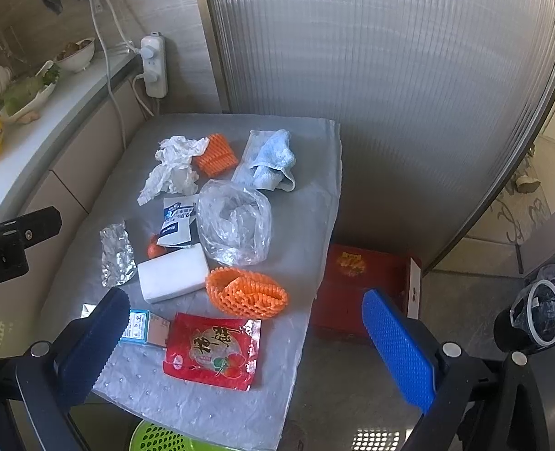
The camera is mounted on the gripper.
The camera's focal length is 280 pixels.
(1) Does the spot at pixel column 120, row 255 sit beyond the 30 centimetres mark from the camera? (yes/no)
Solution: Yes.
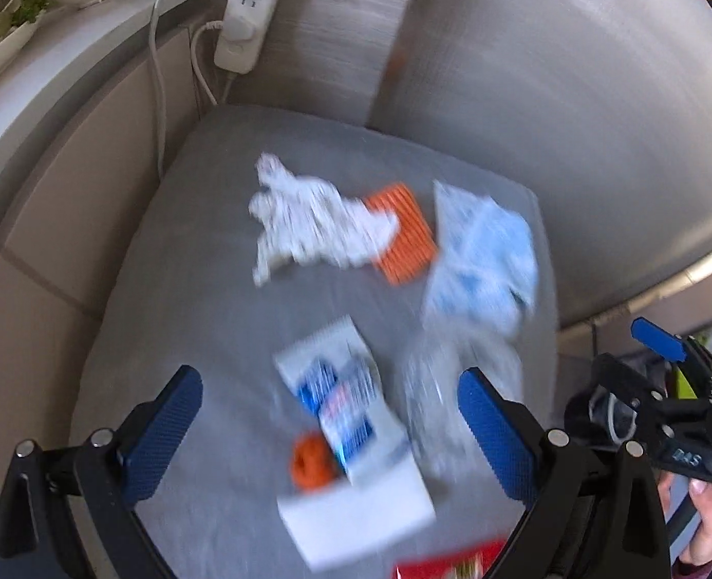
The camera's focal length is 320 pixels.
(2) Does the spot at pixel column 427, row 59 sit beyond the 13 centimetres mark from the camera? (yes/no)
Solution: Yes.
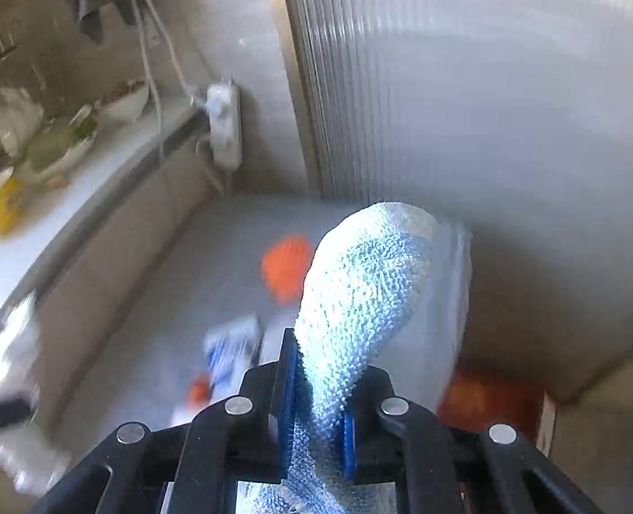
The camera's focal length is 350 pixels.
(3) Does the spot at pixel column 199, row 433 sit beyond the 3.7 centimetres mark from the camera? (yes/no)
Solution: Yes.
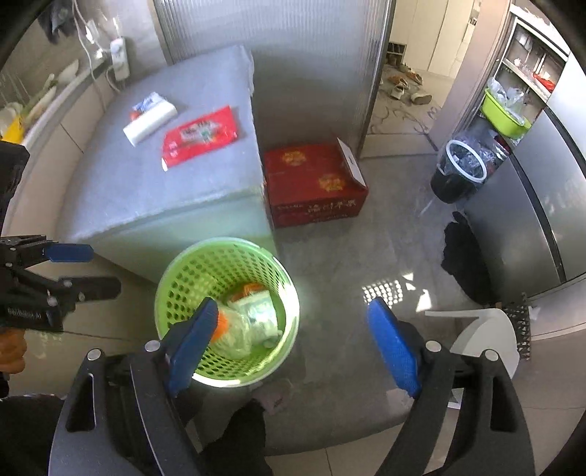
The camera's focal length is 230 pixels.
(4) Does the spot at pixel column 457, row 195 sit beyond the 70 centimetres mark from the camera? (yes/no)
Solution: Yes.
